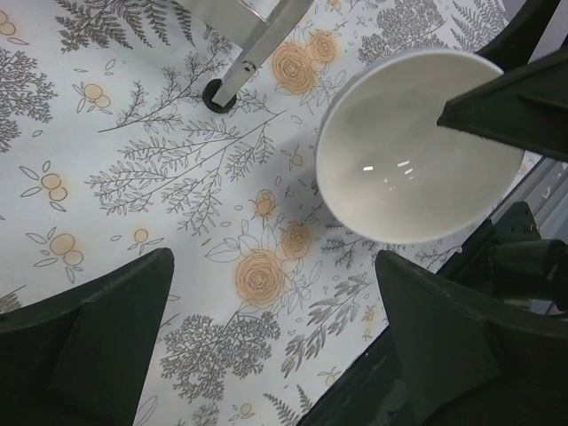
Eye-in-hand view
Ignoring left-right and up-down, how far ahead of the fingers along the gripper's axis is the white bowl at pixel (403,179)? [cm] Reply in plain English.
The approach depth from the fingertips to the white bowl at pixel (403,179) is about 9.4 cm.
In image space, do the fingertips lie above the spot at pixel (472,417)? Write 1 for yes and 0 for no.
1.
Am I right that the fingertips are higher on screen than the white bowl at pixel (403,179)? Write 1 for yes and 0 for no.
0.
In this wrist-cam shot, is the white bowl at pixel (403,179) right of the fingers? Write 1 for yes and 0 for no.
1
